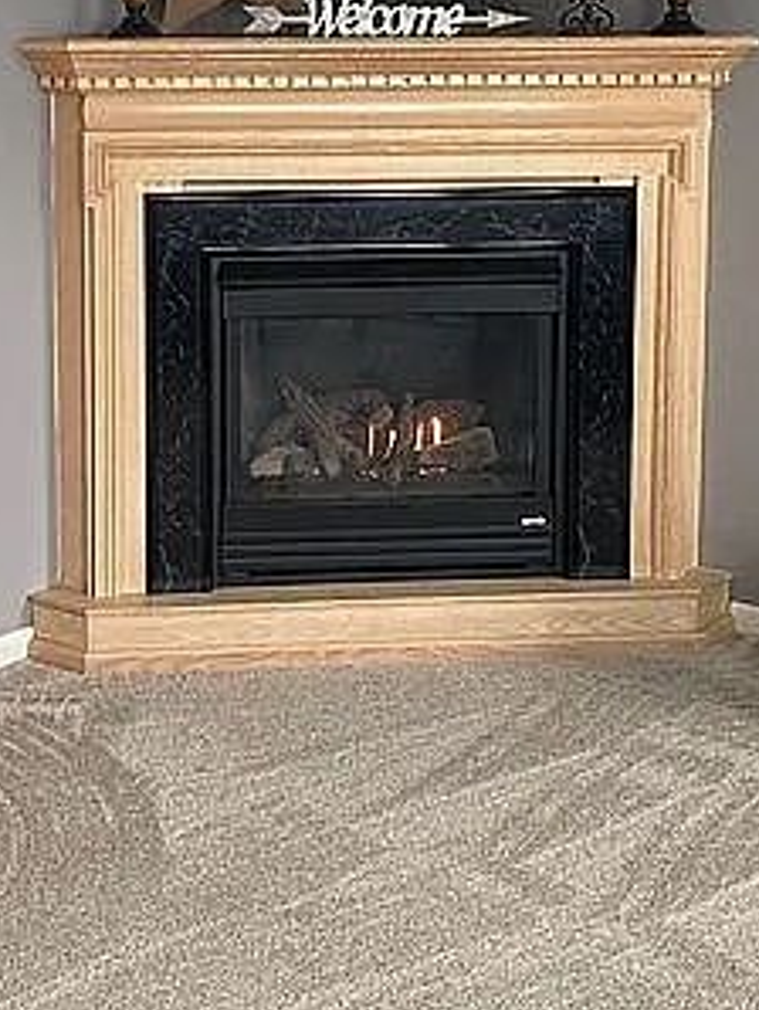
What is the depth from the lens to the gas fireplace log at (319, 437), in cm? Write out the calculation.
Opposite edges: (300, 383), (324, 479)
True span parallel to the image plane ≈ 23.9 cm
Span in pixels = √((324 − 300)² + (479 − 383)²) = 99 px
Focal length ≈ 2190 px
Distance from the camera = focal length × true span / span in pixels = 2190 × 23.9 / 99 = 528.7 cm
